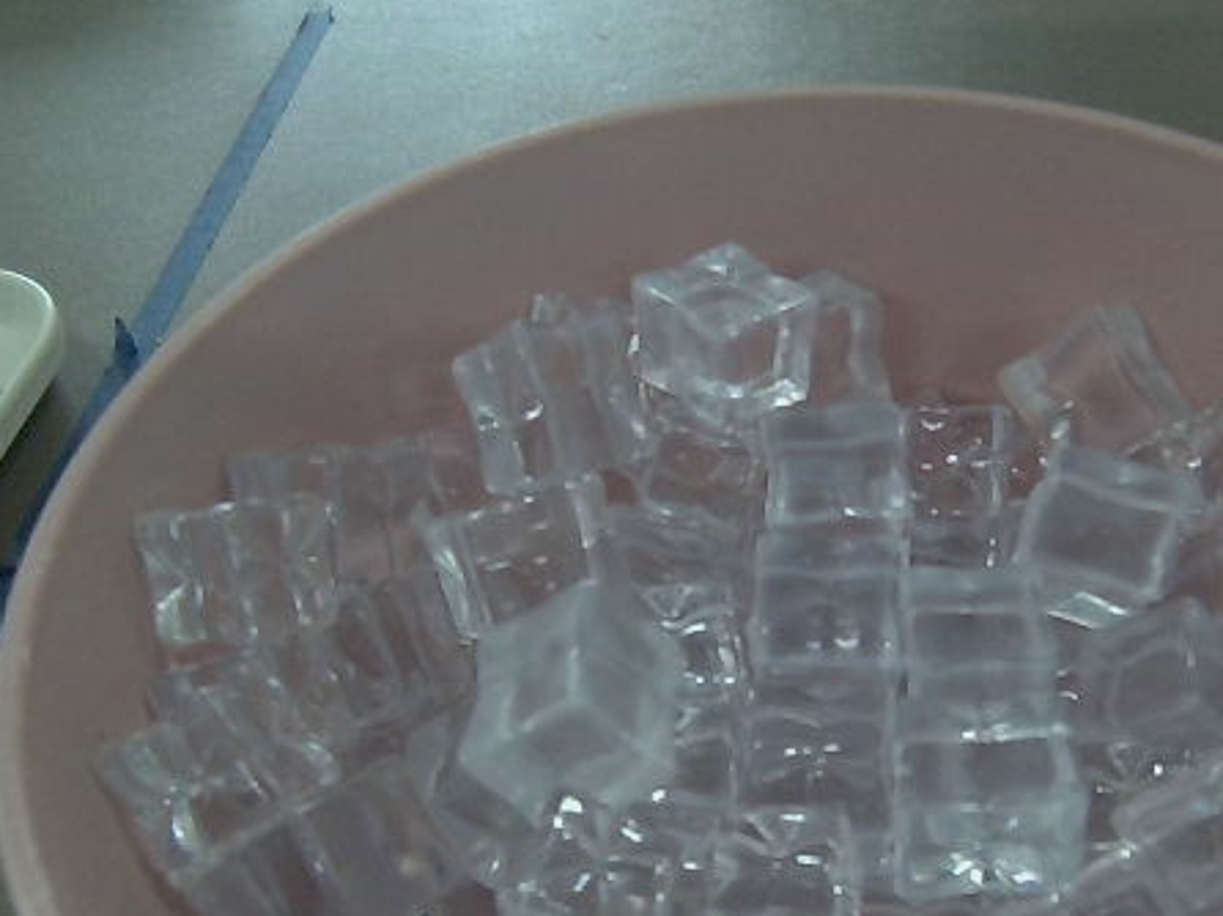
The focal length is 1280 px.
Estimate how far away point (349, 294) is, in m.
0.20
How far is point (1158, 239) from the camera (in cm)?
22.0
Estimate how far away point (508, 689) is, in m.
0.17
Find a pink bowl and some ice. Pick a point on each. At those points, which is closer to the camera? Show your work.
Pink bowl: pixel (999, 215), depth ≈ 22.9 cm
Ice: pixel (1103, 522), depth ≈ 19.7 cm
Compare the depths: 19.7 < 22.9
Closer: ice
